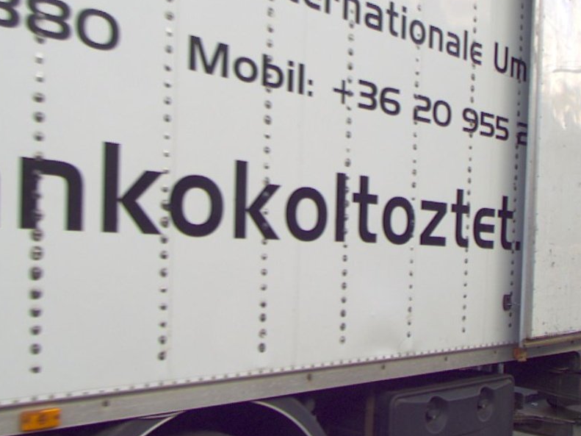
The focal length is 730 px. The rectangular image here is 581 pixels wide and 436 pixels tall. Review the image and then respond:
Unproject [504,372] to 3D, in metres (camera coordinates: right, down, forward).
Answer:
(1.42, 0.99, 4.78)

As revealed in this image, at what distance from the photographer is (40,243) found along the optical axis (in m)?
1.98

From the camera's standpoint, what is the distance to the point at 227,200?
236 cm

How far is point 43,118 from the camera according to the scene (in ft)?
6.63

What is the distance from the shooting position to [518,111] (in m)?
3.63

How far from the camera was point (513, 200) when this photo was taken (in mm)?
3613

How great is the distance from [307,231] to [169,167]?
654mm

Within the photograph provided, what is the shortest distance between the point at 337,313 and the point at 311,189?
18.5 inches

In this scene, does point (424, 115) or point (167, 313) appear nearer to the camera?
point (167, 313)

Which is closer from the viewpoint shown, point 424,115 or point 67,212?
point 67,212

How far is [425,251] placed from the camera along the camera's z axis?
123 inches

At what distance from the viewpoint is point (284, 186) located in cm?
247

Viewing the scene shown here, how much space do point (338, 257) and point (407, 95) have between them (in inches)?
26.9

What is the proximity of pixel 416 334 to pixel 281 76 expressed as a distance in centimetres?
119

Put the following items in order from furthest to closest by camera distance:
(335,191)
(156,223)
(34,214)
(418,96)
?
(418,96)
(335,191)
(156,223)
(34,214)

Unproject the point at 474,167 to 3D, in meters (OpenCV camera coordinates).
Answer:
(0.83, -0.22, 3.34)

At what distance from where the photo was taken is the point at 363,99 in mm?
2813

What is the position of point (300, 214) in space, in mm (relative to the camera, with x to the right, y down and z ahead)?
(36, -10, 2650)

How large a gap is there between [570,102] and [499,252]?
853 mm

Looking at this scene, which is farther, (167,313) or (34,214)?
(167,313)

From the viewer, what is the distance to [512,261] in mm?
3618

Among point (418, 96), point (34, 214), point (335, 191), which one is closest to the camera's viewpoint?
point (34, 214)

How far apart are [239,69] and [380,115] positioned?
0.71 metres
